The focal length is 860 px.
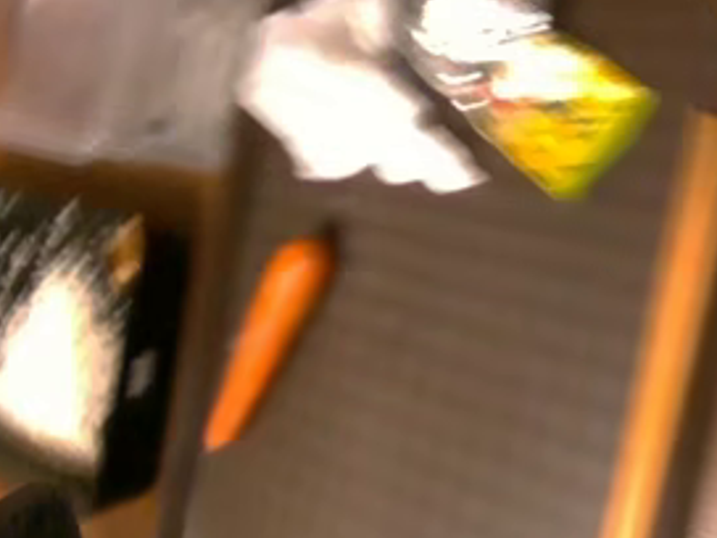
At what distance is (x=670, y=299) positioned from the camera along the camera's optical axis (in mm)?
332

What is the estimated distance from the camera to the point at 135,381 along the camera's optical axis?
53.2cm

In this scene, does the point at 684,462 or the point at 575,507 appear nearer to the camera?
the point at 684,462

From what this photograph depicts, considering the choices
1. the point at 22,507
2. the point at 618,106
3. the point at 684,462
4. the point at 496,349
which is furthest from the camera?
the point at 496,349

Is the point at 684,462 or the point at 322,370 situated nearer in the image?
the point at 684,462

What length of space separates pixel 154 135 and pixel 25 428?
277 millimetres

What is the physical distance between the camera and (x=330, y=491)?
0.452 meters

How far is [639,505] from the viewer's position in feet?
1.091

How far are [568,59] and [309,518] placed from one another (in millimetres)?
267

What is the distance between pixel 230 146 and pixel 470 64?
178 millimetres

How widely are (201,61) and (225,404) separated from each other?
188mm

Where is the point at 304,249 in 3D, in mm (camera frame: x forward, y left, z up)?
(453, 26, 11)

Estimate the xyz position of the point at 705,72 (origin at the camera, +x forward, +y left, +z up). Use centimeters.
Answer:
(32.9, -14.1, 8.0)

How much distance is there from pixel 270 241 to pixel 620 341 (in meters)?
0.220

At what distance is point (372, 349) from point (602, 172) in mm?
150

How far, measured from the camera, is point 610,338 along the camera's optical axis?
0.350 meters

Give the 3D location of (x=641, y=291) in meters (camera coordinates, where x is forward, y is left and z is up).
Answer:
(0.342, -0.118, -0.009)

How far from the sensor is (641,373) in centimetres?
33.9

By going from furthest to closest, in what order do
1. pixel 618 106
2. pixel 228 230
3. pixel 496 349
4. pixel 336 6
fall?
pixel 228 230 > pixel 336 6 > pixel 496 349 > pixel 618 106

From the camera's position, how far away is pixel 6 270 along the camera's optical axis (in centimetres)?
68.2

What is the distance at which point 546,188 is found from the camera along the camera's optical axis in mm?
377

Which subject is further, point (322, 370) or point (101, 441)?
point (101, 441)

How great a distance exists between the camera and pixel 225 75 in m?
0.499
